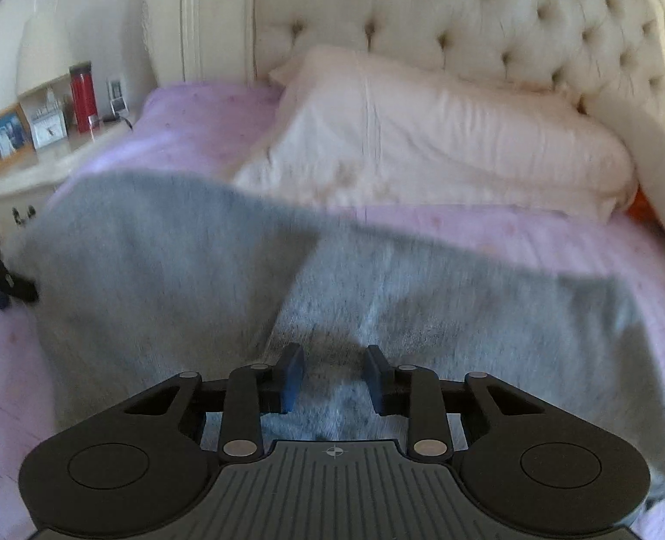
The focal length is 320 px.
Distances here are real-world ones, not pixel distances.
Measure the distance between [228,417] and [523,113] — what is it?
0.505 m

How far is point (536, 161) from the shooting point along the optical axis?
0.371m

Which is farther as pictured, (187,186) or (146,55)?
(146,55)

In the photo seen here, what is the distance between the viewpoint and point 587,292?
0.231 meters

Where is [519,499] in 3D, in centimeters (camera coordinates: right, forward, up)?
(3.2, 3.8, -3.9)

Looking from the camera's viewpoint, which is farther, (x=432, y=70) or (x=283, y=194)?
(x=432, y=70)

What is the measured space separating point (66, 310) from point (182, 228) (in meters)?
0.124

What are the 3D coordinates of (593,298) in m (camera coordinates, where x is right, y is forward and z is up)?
(0.237, 0.225, -0.023)

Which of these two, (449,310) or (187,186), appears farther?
(187,186)

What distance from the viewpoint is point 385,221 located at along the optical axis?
0.309m

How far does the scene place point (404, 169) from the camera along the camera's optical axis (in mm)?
370

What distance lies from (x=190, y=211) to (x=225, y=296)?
11.1 cm

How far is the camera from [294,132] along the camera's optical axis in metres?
0.339

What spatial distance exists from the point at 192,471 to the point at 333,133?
355 mm

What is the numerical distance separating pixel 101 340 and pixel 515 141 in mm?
493

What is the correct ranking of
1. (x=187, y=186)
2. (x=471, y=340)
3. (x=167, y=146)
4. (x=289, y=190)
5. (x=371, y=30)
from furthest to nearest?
(x=371, y=30) → (x=167, y=146) → (x=289, y=190) → (x=187, y=186) → (x=471, y=340)

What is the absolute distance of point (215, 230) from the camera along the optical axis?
0.262 m

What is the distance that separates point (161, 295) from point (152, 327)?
0.029 m

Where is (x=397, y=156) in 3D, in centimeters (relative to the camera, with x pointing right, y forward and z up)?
(7.6, 36.4, 13.5)

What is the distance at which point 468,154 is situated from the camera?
36.6 centimetres

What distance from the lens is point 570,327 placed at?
0.204 m

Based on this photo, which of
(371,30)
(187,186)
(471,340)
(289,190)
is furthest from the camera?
(371,30)

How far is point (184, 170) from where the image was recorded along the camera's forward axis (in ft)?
1.323
